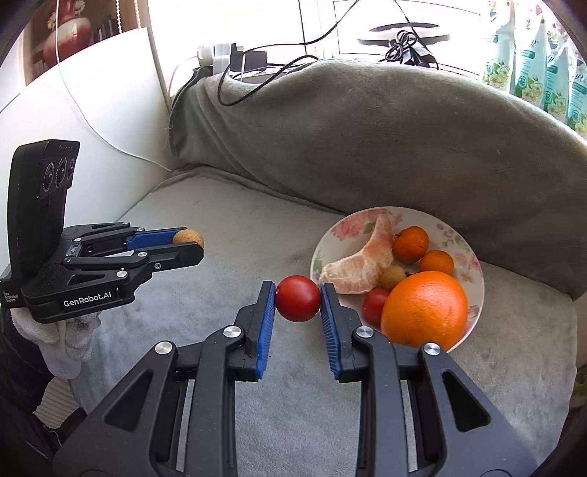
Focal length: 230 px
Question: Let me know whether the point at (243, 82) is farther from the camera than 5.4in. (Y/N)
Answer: Y.

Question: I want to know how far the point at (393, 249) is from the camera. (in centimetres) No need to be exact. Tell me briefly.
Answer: The depth of the point at (393, 249) is 22cm.

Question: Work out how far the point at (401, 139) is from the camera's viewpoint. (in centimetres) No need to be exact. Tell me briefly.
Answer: Measured from the camera, the point at (401, 139) is 19cm away.

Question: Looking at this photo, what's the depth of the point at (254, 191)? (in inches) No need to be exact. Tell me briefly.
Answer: From the lens, the point at (254, 191) is about 15in away.

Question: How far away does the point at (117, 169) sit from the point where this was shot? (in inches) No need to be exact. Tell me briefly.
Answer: The camera sees the point at (117, 169) at a depth of 14in.

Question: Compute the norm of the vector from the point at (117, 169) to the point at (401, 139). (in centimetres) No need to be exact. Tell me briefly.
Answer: The point at (117, 169) and the point at (401, 139) are 51cm apart.

